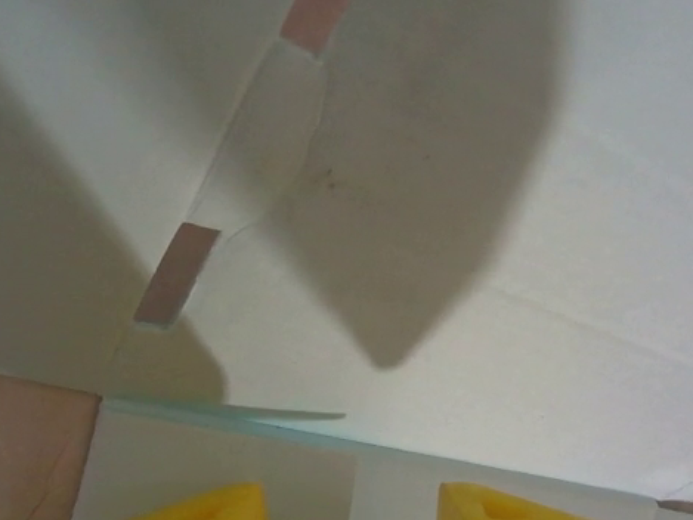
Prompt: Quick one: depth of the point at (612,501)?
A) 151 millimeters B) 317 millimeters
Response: A

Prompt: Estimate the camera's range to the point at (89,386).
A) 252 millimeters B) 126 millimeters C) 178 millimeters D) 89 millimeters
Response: D

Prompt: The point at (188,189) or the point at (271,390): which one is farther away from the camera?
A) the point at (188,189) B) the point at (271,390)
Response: B

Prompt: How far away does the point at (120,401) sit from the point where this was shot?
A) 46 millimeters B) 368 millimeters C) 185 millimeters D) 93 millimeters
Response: D

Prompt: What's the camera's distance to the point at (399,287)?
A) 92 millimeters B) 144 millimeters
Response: A

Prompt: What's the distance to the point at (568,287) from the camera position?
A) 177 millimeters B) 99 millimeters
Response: B

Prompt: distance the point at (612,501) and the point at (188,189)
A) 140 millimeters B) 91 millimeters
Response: A

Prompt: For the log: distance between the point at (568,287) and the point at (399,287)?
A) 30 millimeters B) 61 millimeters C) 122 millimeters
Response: A

